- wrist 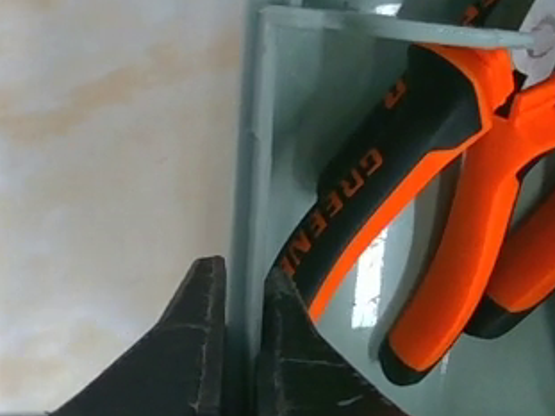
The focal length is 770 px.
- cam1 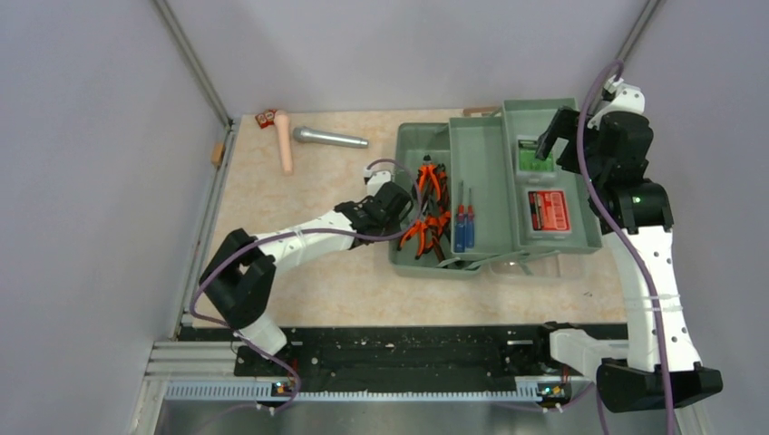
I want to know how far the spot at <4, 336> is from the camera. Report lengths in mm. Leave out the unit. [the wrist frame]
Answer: 212
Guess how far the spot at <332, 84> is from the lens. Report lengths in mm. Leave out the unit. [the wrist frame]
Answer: 196
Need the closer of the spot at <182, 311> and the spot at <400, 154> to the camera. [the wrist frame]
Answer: spot at <182, 311>
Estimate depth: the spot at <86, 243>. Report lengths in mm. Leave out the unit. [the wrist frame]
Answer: 211
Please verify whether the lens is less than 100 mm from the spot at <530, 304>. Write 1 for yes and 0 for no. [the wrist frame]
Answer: 0
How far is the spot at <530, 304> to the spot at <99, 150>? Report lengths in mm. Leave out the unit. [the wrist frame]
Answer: 124
